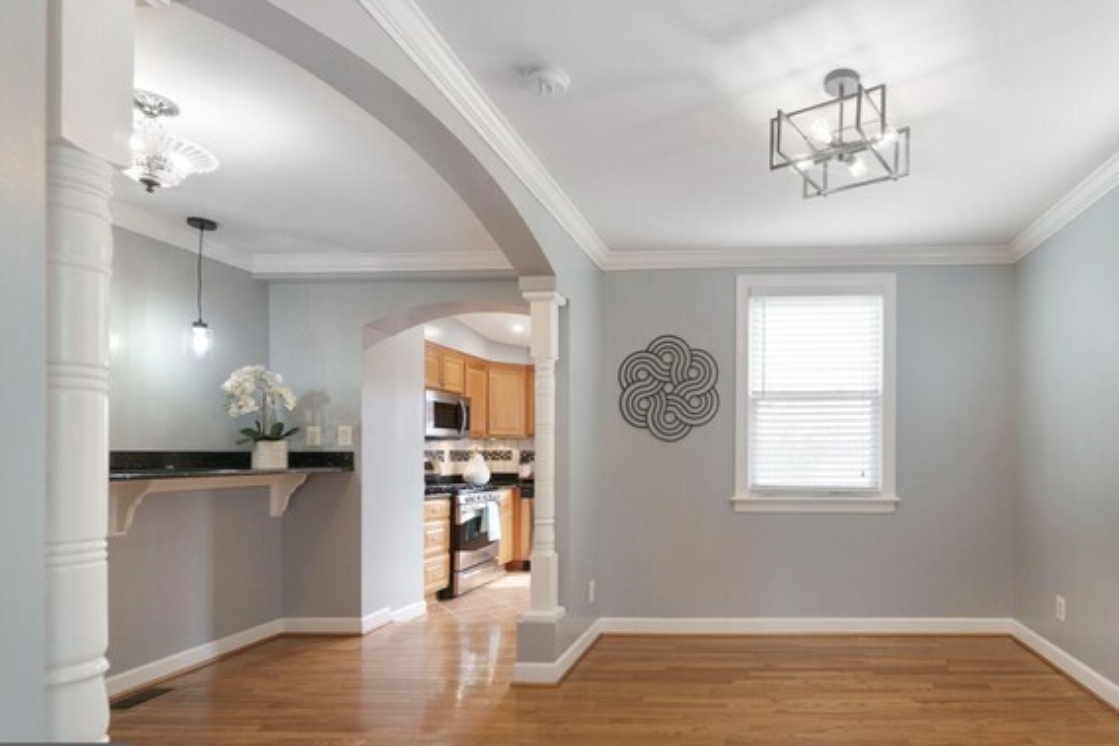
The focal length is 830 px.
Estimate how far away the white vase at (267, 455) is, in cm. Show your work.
Opposite edges: (251, 455), (288, 455)
Actual size ≈ 23.0 cm
Size in the image = 288 − 251 = 37 px
Depth = focal length × actual size / size in the image = 830 × 23.0 / 37 = 515.9 cm
